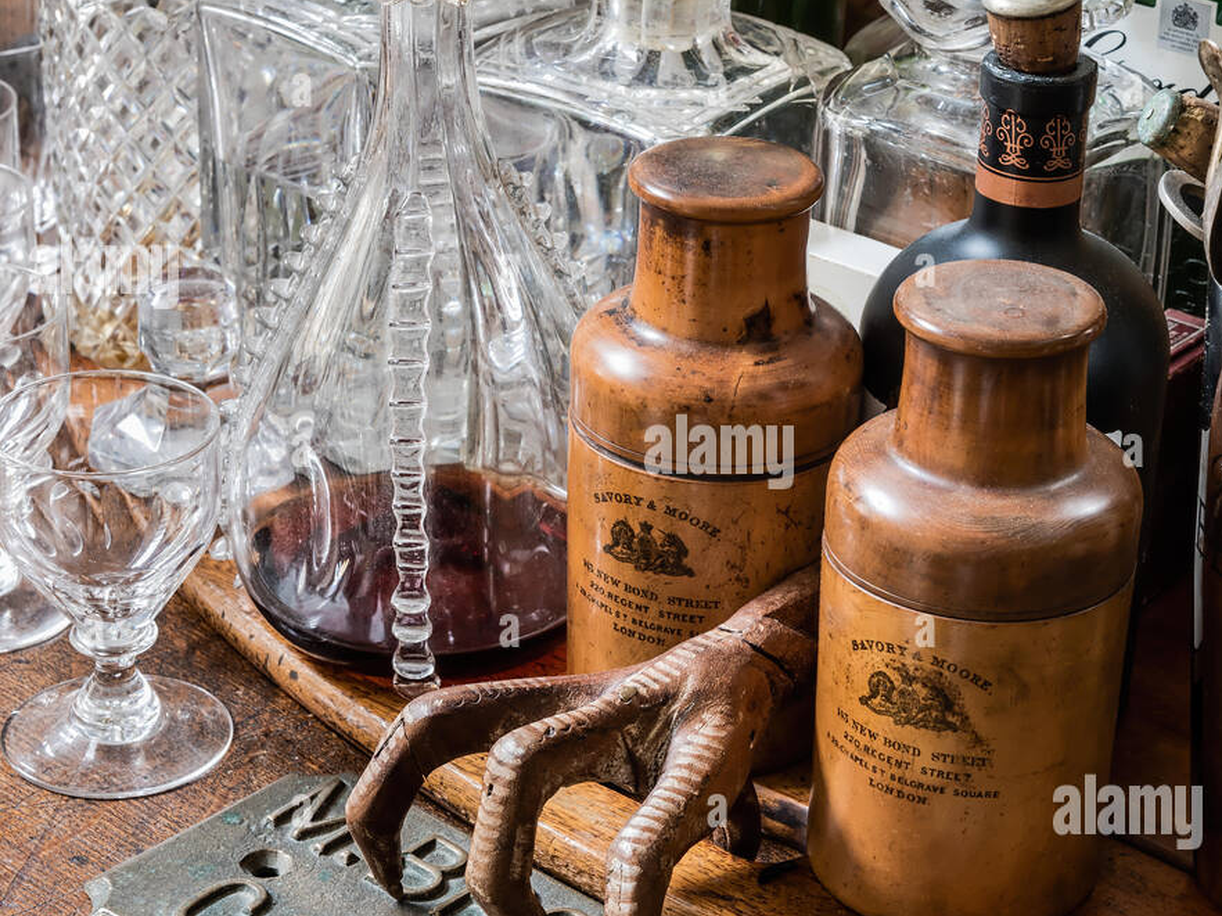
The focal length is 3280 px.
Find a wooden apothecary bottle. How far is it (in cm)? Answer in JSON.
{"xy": [971, 614], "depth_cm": 81.0}
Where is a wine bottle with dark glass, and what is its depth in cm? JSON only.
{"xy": [1043, 191], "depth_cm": 85.6}
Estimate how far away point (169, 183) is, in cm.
112.9
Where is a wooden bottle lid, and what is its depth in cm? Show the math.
Location: (999, 309)
Opposite edges: (895, 302), (1104, 315)
Size in the image = sqrt((1104 - 895)^2 + (315 - 302)^2) = 209 px
Real size ≈ 5.2 cm
Depth = focal length * real size / size in the image = 3280 * 5.2 / 209 = 81.6 cm
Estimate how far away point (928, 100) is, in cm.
96.5
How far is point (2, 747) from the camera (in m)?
0.934
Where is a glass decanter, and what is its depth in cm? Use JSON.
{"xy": [413, 275], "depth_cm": 94.7}
